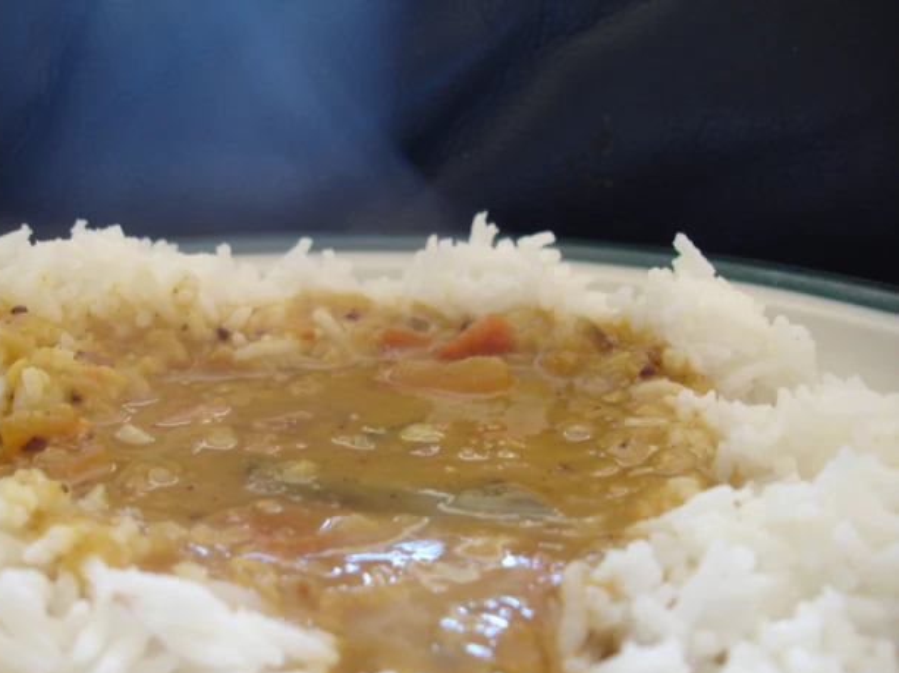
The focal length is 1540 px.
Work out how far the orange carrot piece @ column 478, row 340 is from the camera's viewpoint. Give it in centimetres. 26.0 centimetres
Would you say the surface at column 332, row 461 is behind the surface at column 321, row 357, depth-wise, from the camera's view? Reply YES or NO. NO
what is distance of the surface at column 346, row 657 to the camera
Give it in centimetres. 18.8 centimetres
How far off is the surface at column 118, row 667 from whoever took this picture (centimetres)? 18.5 centimetres
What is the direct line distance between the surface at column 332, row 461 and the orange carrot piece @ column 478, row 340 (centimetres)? 4.9 centimetres
